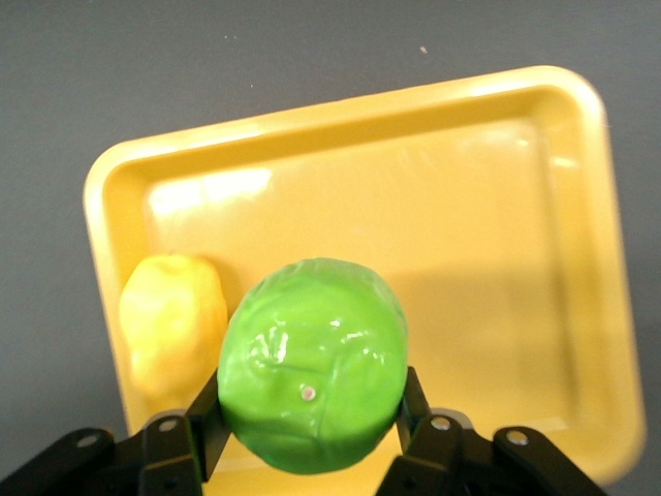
**Question:** Not the pixel distance, the real one: how far is the potato at (169, 321) from the apple at (311, 363) in cm? Just the number.
**Answer:** 14.6

**Question:** Looking at this photo, is the apple or the potato farther from where the picture was taken?
**Answer:** potato

**Question:** Is the apple more than 2.8 cm in width?
**Answer:** yes

